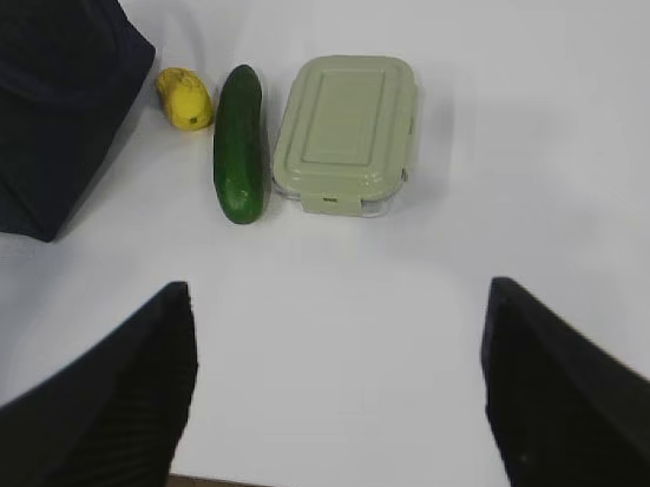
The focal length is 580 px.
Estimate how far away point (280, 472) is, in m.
0.379
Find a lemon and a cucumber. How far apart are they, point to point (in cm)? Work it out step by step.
Lemon: pixel (186, 97), depth ≈ 51.1 cm
Cucumber: pixel (241, 143), depth ≈ 47.3 cm
Difference across the image ≈ 7.0 cm
Depth difference = 51.1 - 47.3 = 3.8 cm
Total distance = √(difference across the image² + depth difference²) = √(7.0² + 3.8²) = 8.0 cm
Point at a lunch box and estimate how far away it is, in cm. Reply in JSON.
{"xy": [347, 131], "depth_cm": 43.9}
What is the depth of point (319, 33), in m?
0.587
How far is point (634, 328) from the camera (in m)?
0.395
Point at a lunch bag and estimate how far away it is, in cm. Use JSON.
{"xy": [38, 91], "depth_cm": 42.9}
